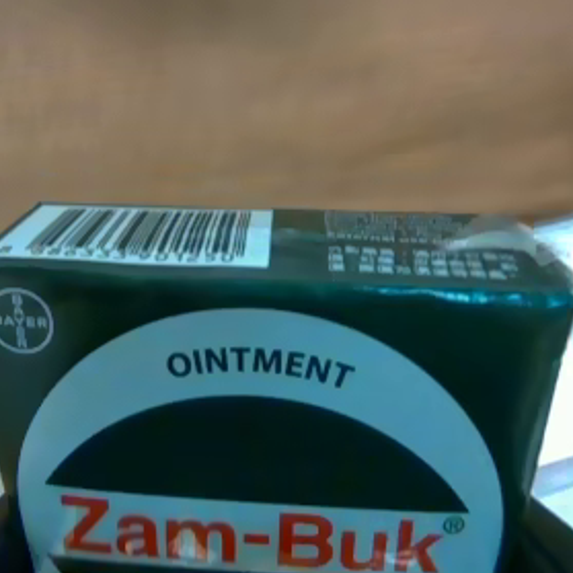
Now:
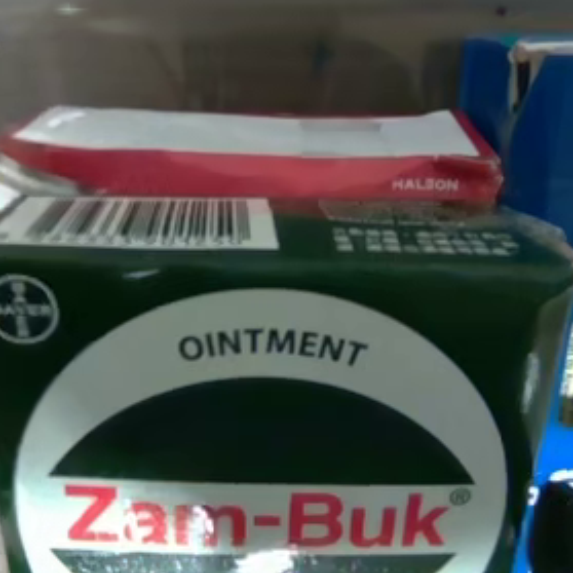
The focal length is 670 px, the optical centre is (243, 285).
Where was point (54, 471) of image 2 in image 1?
moved
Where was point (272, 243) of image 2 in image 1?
moved
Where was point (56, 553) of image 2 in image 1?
moved
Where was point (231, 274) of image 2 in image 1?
moved
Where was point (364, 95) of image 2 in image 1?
hidden
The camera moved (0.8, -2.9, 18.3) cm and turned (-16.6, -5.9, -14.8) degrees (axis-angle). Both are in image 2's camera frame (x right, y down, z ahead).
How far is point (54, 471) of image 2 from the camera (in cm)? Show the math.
Same point in image 1: it moved, so can't triangulate
Depth by eye ≈ 7.5 cm
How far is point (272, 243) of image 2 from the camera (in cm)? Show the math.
Same point in image 1: it moved, so can't triangulate
Depth by eye ≈ 7.2 cm
